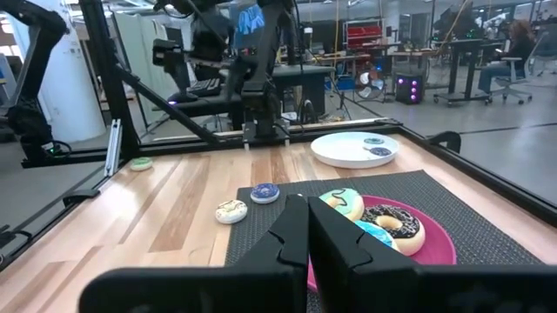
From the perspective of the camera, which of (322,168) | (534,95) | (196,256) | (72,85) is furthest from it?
(534,95)

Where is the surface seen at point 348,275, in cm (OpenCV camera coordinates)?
(1.5, 2.5, 6.1)

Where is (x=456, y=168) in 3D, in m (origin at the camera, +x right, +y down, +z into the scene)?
(0.339, 0.018, 0.542)

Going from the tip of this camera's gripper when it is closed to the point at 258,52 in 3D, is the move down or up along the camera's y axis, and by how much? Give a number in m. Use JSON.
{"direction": "up", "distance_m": 0.279}

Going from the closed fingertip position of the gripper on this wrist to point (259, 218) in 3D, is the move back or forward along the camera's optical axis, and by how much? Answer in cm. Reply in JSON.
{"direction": "forward", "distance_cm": 32.4}

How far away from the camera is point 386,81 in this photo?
3.75 metres

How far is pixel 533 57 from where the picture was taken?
3.63 meters

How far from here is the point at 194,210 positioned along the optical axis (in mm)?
471

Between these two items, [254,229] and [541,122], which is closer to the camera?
[254,229]

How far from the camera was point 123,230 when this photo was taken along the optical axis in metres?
0.43

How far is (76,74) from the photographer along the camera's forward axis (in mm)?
2777

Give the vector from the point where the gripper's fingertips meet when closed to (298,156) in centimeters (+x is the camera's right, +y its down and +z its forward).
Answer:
(3.3, -2.3, 55.2)

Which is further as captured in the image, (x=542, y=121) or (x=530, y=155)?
(x=542, y=121)

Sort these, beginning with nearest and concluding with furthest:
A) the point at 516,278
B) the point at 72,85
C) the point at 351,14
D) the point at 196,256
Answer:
the point at 516,278, the point at 196,256, the point at 72,85, the point at 351,14

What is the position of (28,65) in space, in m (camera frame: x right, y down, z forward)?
(-0.584, -0.216, 0.653)

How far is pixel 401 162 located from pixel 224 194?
0.36 metres

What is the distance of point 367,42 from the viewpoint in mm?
3585

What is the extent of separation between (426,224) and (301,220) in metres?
0.32

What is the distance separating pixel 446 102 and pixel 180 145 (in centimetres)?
406.8

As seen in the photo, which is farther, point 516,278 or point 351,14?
point 351,14

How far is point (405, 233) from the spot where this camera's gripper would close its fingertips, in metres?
0.26

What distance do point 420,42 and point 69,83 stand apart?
403.5 cm

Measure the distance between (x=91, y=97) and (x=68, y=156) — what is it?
2.70 m

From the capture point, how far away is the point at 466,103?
3.76 metres

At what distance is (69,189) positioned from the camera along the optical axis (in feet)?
1.87

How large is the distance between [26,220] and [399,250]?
0.58 m

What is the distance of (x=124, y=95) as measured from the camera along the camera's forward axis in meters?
0.70
